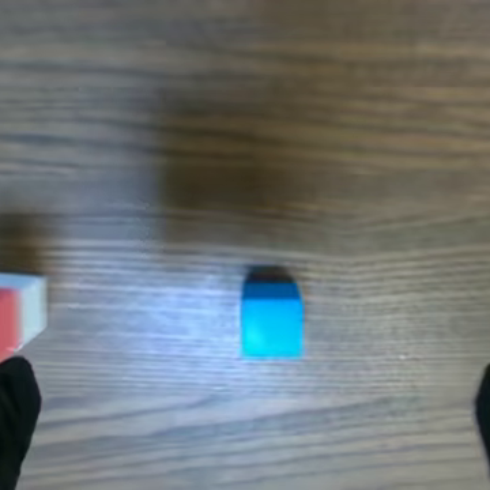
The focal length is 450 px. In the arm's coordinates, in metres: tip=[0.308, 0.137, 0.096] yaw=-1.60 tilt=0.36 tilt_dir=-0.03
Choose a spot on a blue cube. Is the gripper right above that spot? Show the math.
Blue cube: at (271, 323)
Going straight down, the gripper lands at: (253, 292)
Error right in the picture ~ 0.007 m
Error up in the picture ~ -0.012 m
Picture right, in the arm's axes = (cos(yaw), sin(yaw)) = (cos(-1.60), sin(-1.60)) = (-0.029, -1.000)
Picture up, in the arm's axes = (-sin(yaw), cos(yaw)) = (1.000, -0.029)
Move = error right * picture right + error up * picture up = 0.007 * (-0.029, -1.000) + (-0.012) * (1.000, -0.029) = (-0.012, -0.007) m
Target = tip + move = (0.308, 0.137) + (-0.012, -0.007) = (0.296, 0.130) m
Distance to move = sqrt((-0.012)**2 + (-0.007)**2) = 0.014 m
Lined up (within 0.02 m)? 0.014 < 0.02, so yes
